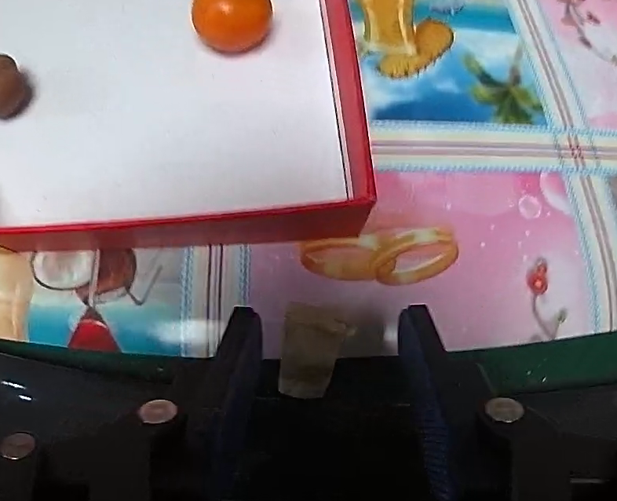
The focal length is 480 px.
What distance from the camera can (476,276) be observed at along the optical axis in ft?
0.574

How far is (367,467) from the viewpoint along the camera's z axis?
0.494 ft

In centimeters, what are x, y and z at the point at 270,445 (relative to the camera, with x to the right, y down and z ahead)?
(-1.3, 6.5, 15.2)

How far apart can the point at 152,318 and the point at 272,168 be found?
0.236 ft

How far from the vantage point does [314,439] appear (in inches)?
6.02

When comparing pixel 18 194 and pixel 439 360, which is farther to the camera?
pixel 18 194

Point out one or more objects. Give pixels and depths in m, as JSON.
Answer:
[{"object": "red tray", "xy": [354, 100], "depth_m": 0.175}, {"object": "small tan chunk", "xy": [312, 359], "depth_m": 0.157}]

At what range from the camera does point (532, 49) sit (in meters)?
0.214

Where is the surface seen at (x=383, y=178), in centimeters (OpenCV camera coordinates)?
(3.0, -2.8, 18.7)

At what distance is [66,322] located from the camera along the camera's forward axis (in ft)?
0.539

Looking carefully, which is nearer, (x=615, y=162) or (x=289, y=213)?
(x=289, y=213)

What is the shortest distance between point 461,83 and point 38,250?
0.194m

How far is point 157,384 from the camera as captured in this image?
158mm

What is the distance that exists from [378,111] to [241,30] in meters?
0.068

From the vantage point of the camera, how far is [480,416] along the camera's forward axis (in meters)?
0.079

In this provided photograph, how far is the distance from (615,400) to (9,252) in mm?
245

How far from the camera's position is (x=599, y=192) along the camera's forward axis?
187 millimetres

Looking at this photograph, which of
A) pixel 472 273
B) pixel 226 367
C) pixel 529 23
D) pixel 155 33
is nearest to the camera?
pixel 226 367
